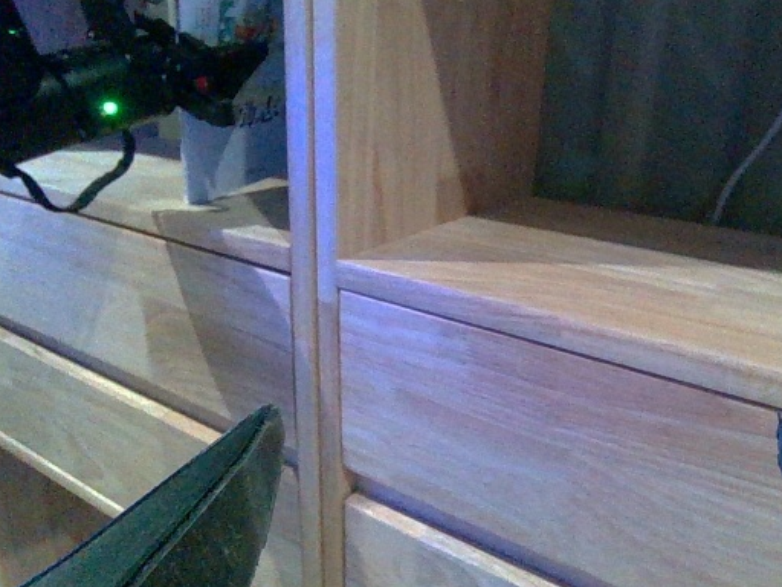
fingers to the book at x=232, y=40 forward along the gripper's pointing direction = 38 centimeters.
the book at x=232, y=40 left/right of gripper = Left.
Up/down to aim the fingers at the book at x=232, y=40 (camera frame) = Up.
